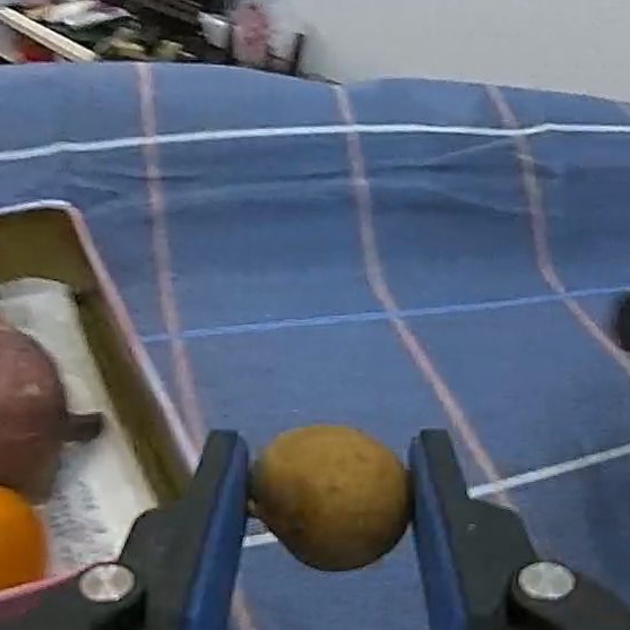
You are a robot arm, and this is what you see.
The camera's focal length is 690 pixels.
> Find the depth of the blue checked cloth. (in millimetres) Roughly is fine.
307
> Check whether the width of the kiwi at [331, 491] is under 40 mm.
Yep.
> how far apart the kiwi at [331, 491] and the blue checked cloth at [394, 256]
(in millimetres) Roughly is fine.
205
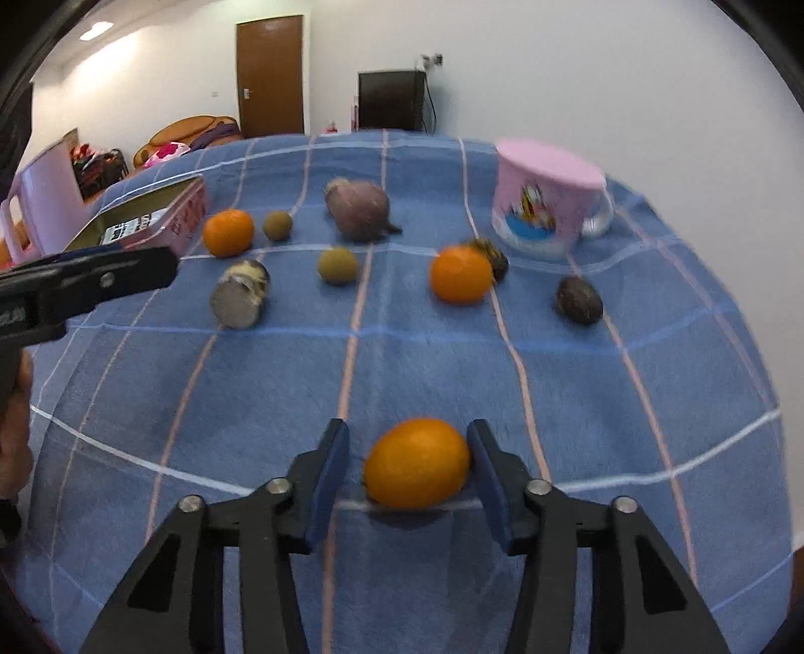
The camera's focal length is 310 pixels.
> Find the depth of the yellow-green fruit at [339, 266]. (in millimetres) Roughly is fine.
193
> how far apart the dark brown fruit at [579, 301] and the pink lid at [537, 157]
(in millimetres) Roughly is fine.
136
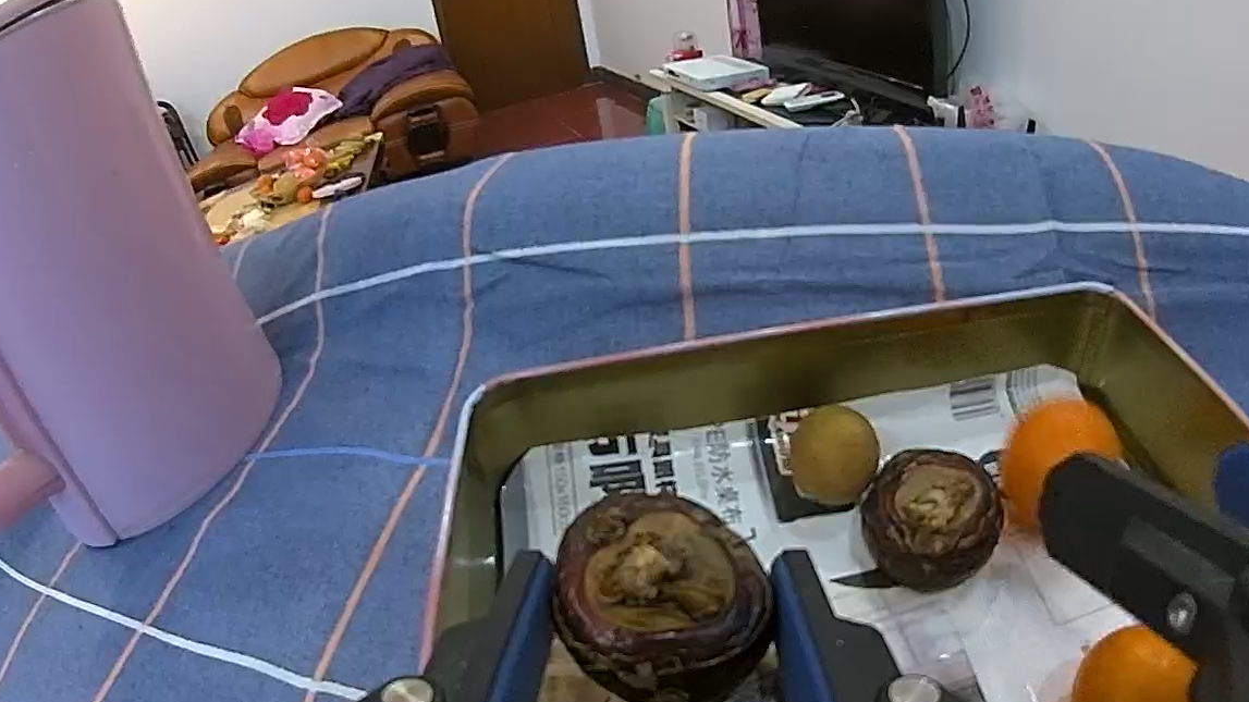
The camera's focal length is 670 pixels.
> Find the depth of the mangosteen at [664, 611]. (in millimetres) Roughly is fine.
104
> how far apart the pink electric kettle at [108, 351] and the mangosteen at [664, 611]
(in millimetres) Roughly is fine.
227
